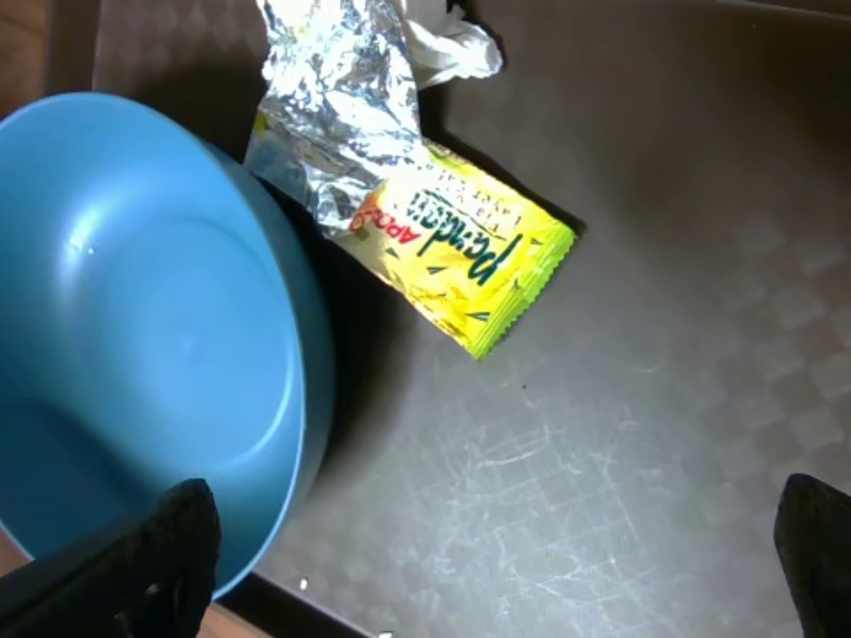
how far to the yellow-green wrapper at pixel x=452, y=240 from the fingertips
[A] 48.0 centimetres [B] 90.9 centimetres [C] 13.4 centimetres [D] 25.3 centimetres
C
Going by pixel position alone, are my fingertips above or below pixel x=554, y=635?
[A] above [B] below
A
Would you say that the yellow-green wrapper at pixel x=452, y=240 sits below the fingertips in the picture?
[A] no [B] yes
A
